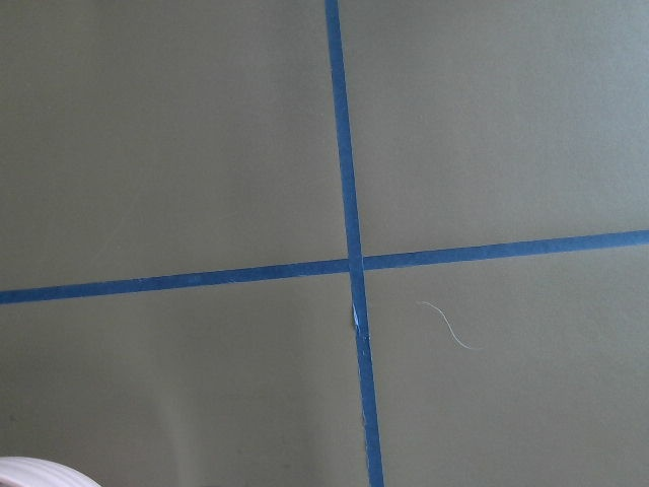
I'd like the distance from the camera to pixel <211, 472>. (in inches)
I'd say 13.3 in.

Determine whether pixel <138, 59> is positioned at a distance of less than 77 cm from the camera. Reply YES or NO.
YES

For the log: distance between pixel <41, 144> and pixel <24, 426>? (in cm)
About 21.3 cm apart.

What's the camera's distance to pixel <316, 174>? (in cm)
About 35.2 cm from the camera.

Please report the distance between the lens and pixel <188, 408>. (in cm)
Roughly 34.2 cm from the viewpoint.

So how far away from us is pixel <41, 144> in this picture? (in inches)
I'd estimate 14.3 in.

